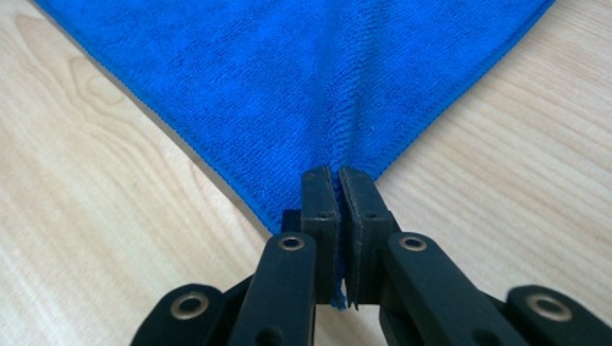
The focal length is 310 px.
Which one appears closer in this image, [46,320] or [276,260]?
[276,260]

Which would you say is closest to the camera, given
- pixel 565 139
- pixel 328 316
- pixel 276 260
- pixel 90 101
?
pixel 276 260

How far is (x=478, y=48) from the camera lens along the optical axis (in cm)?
15.1

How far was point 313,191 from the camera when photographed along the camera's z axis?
0.088 meters

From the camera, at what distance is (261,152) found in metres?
0.124

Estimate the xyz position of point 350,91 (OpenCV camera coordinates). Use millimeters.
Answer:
(19, -34, 131)

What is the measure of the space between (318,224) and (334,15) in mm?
133

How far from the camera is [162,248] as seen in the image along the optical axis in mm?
124

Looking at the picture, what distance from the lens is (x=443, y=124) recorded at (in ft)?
0.451

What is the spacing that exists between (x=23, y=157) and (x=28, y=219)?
0.033 m

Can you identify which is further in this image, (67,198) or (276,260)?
(67,198)

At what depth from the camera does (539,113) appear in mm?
141

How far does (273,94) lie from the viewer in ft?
0.470

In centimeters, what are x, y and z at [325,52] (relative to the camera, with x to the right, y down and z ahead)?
(1.0, -5.9, 15.4)

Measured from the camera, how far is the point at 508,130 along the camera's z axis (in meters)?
0.138

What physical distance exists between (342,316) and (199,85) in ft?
0.391

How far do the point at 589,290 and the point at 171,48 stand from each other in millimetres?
209

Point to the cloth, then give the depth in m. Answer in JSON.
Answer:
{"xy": [303, 80], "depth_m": 0.147}
